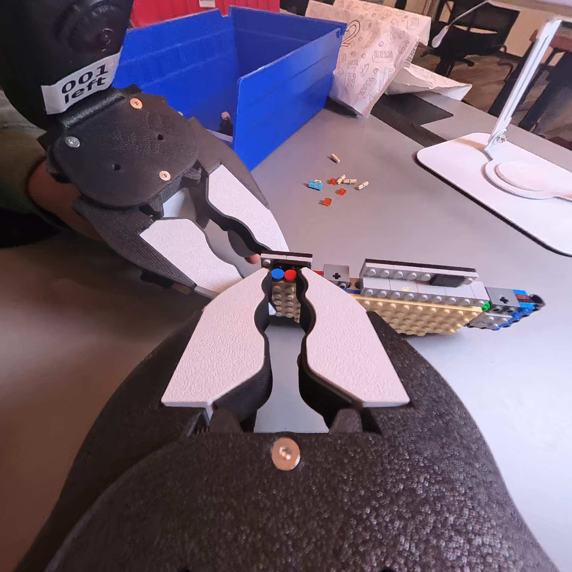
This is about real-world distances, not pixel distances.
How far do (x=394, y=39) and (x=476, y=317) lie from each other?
45.0 cm

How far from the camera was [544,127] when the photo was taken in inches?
68.28

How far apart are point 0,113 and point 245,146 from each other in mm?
191

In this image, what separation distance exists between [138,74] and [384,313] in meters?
0.428

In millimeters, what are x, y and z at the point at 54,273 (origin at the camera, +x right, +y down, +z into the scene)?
(-208, -11, 216)

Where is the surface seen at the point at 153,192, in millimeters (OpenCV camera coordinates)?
(-73, -52, 132)

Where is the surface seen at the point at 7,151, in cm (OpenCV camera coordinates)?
(-18.6, -8.9, 16.0)

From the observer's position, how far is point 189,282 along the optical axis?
0.453 ft

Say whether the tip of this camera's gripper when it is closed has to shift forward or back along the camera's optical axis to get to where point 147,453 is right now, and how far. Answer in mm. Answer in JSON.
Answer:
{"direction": "back", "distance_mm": 91}

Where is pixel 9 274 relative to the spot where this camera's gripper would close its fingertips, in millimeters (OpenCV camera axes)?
(-247, -2, 70)

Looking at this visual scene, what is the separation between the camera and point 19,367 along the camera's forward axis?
0.559ft

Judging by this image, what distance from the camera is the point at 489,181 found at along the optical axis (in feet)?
1.009

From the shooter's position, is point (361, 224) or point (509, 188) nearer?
point (361, 224)

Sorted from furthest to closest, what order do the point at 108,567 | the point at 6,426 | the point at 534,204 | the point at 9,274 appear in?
the point at 534,204 > the point at 9,274 > the point at 6,426 > the point at 108,567

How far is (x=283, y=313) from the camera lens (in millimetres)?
175

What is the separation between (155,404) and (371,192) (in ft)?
1.011

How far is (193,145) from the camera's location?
14.4cm

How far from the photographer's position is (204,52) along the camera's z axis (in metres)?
0.386

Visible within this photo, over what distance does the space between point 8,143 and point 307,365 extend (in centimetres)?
24.2

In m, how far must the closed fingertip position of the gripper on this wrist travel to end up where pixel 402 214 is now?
0.200

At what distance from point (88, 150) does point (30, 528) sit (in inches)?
7.82

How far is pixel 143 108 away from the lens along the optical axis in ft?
0.443

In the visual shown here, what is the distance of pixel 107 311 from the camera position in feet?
0.645

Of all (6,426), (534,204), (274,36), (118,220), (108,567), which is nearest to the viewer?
(108,567)

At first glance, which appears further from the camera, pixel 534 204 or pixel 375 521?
pixel 534 204

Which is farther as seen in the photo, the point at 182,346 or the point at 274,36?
the point at 274,36

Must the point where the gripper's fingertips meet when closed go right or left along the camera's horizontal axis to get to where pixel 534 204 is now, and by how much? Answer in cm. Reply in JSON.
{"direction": "right", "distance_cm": 29.5}
